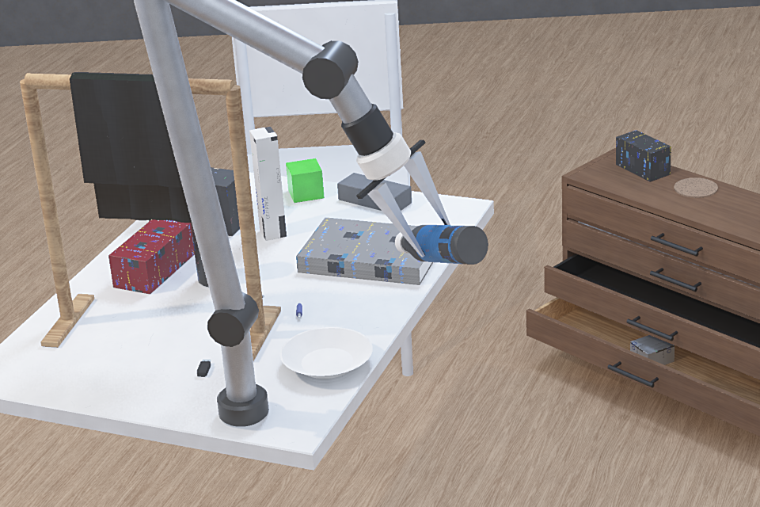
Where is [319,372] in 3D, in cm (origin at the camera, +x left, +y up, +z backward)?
(9.4, -18.5, -255.4)

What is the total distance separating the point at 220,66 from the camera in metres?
6.106

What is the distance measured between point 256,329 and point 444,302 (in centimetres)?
184.1

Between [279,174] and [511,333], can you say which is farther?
[511,333]

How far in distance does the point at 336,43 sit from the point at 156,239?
82.4 cm

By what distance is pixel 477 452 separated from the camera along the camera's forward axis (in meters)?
3.823

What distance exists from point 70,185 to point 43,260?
0.505 m

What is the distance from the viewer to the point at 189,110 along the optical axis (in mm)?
2236

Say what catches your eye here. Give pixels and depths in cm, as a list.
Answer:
- book [359, 253]: 283.6 cm
- block [305, 180]: 308.2 cm

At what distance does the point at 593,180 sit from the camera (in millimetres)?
3978

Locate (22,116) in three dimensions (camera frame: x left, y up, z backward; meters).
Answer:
(1.261, 0.484, -5.795)

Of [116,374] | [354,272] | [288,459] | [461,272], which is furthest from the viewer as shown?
[461,272]

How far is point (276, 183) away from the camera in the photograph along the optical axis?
2924 mm

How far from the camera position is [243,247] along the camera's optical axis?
258.7cm

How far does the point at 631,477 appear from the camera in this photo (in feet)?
12.151

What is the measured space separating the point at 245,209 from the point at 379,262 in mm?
337

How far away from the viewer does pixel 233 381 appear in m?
2.419

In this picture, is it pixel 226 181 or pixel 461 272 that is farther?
pixel 461 272
